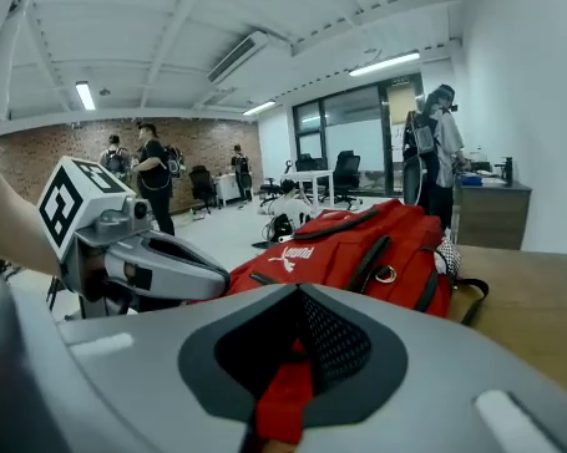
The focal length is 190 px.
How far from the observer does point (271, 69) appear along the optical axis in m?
2.549

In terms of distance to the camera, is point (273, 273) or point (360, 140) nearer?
point (273, 273)

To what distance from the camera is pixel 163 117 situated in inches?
145.62

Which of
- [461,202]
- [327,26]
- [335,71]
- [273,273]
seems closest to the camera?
[273,273]

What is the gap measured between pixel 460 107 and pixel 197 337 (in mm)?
3813

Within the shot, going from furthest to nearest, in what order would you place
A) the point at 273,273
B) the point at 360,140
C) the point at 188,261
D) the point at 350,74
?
the point at 360,140 > the point at 350,74 > the point at 273,273 > the point at 188,261

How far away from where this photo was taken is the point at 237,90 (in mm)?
3227

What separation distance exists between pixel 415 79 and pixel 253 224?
3969 millimetres

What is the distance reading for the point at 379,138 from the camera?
3.215 meters

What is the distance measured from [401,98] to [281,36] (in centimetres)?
246.5

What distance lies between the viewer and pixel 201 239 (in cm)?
274.5

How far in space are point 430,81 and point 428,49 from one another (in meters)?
0.610

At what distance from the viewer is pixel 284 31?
1.775 metres

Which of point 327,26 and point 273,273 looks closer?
point 273,273

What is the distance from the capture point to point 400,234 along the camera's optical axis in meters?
0.272

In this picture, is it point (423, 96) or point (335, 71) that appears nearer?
point (423, 96)

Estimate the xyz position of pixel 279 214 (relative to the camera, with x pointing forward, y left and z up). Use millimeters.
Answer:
(2219, 45, 138)

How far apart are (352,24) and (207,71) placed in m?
2.547

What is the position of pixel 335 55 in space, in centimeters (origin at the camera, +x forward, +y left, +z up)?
(228.2, -83.0, 283.7)

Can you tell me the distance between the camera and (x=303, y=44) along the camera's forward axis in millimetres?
1978

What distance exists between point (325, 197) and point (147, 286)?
3.624 meters

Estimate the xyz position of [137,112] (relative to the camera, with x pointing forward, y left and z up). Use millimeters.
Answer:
(3283, 3427, 2436)

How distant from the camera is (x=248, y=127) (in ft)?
16.152
